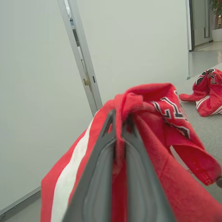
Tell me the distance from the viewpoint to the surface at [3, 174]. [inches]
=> ~25.1 in
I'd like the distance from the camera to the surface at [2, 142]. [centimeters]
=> ~61.6 cm
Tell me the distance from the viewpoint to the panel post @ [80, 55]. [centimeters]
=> ~74.5 cm
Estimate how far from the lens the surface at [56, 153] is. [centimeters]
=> ~76.2 cm
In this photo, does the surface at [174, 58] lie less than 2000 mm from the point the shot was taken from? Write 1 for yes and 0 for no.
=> 1
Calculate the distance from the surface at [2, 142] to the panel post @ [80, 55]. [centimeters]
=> ~51.2 cm
